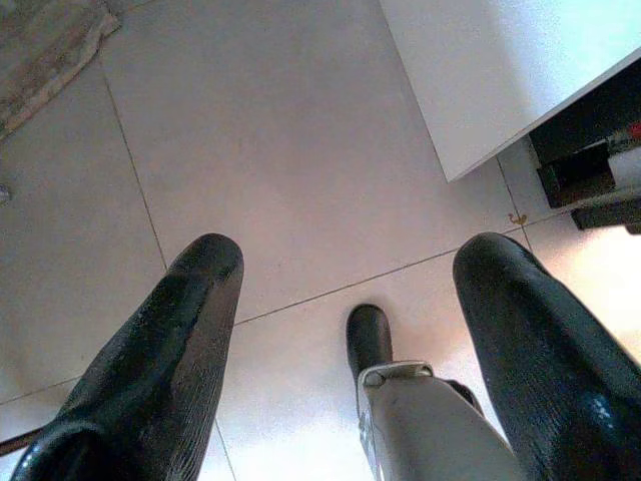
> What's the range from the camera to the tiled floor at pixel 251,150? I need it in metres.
~0.638 m
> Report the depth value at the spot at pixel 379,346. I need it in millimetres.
~564 mm
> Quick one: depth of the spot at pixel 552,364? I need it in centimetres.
~6.3 cm
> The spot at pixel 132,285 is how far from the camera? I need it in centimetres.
~65.0 cm
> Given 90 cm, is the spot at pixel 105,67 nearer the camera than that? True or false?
true
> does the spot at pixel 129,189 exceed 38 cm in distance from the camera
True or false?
true
